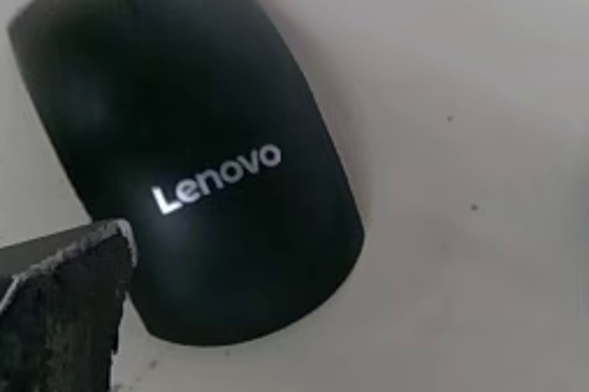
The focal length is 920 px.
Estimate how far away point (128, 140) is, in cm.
18.7
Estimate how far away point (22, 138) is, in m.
0.219
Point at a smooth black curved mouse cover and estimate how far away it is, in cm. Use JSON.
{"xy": [165, 84], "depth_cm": 19.4}
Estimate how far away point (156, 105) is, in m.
0.190
